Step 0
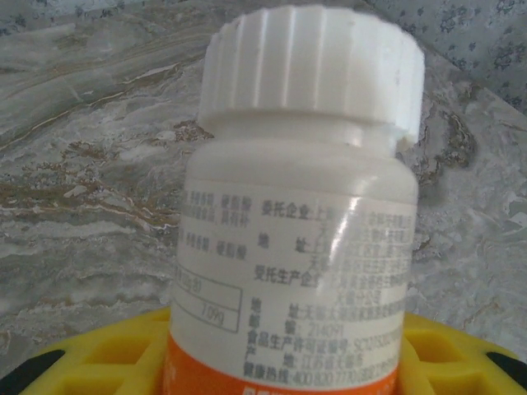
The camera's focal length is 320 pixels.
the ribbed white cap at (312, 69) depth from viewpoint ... 4.5 cm.
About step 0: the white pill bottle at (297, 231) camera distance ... 4.4 cm.
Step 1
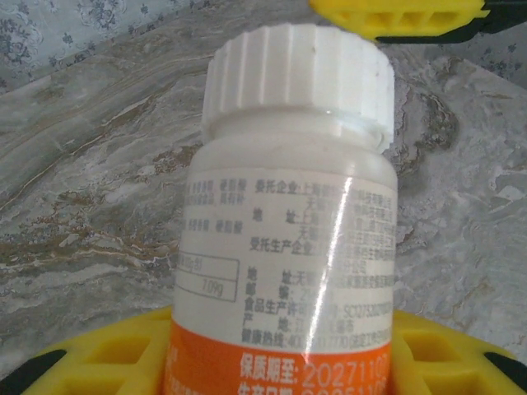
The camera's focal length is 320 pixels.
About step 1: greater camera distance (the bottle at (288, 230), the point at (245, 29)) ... The point at (245, 29).
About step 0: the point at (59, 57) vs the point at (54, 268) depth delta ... 10.7 cm.
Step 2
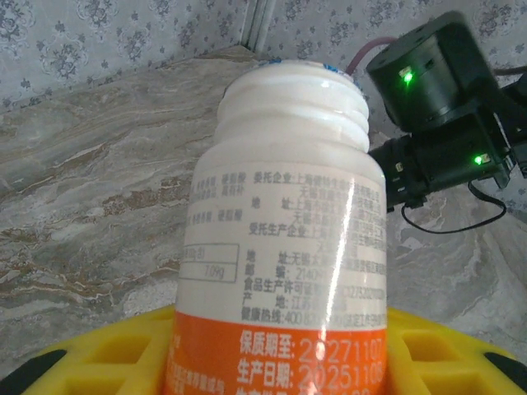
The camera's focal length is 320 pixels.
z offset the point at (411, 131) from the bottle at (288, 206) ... 19.5 cm.
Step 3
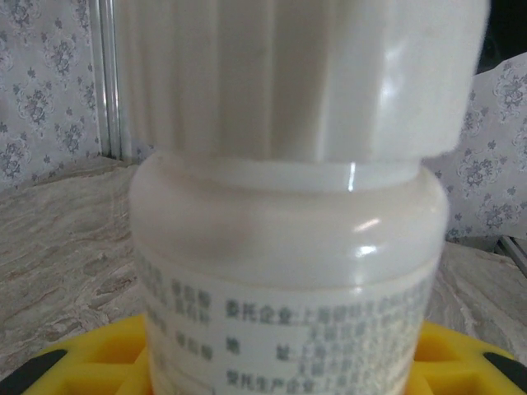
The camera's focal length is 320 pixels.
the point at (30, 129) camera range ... 46.9 cm.
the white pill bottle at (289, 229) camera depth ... 4.5 cm.
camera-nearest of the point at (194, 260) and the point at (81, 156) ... The point at (194, 260).
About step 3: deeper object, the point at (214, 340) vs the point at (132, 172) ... The point at (132, 172).
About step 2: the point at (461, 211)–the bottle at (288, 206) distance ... 57.8 cm.
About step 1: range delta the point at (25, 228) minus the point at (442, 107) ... -16.4 cm.
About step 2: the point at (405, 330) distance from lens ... 6.9 cm.
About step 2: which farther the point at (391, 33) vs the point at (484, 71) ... The point at (391, 33).
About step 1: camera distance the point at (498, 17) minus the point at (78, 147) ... -21.0 cm.
